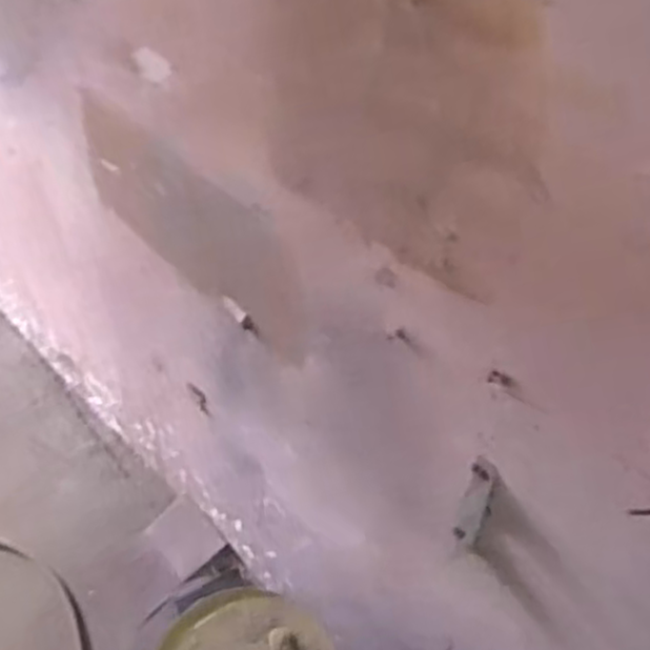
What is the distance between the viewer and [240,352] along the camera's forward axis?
114.4 cm

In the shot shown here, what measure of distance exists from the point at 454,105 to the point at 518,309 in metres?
0.174

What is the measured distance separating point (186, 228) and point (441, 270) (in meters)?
0.454

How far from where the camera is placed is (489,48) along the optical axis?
0.580 meters

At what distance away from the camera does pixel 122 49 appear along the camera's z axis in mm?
962

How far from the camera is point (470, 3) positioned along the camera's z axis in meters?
0.570

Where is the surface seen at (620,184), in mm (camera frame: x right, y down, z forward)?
(197, -94, 561)

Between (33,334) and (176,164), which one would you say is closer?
(176,164)

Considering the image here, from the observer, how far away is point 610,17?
50.8cm

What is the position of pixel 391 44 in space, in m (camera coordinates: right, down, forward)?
(0.051, -0.215, 0.641)

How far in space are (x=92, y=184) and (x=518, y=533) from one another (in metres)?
0.805

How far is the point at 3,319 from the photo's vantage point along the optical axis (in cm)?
207.4

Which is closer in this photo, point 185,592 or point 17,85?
point 17,85

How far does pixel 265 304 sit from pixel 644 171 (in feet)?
1.841

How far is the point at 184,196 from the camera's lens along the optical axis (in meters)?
1.027

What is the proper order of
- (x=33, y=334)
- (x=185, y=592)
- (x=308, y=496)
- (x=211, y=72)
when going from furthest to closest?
1. (x=33, y=334)
2. (x=185, y=592)
3. (x=308, y=496)
4. (x=211, y=72)

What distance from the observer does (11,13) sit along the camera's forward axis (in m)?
1.123

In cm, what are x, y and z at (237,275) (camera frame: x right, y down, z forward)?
(-11.3, -6.3, 104.3)

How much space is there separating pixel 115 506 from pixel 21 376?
1.534 feet

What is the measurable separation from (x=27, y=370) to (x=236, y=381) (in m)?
0.973

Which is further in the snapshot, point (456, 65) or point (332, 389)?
point (332, 389)

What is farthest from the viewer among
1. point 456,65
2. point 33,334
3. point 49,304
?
point 33,334

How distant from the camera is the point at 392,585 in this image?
1.175 meters
